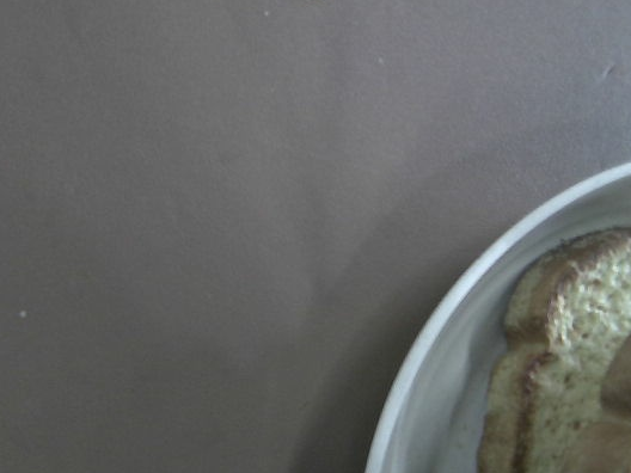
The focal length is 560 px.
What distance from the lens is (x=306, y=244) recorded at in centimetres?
15.1

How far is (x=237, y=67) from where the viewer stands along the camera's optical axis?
146 millimetres

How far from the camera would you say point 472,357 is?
0.150m

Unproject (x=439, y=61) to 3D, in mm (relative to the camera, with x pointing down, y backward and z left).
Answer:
(-49, -157, -35)

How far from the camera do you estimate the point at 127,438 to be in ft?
0.468

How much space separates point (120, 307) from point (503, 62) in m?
0.126

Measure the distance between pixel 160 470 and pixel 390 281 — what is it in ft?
0.260

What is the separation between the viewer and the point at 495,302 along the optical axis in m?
0.150

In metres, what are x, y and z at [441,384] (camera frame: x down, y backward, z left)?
(0.040, -0.149, -0.034)

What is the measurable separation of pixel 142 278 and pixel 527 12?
132 mm

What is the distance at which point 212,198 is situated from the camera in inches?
5.72

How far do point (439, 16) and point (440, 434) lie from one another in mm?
116

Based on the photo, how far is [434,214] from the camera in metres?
0.159

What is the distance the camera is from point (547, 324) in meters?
0.138

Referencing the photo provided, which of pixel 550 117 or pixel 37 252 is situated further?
pixel 550 117

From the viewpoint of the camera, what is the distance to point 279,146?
14.9 centimetres

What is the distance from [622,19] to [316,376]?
143mm

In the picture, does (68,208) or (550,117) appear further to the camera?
(550,117)

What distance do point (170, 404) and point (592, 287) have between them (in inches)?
4.47

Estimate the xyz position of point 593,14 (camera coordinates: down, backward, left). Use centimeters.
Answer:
(-6.7, -16.8, -8.4)
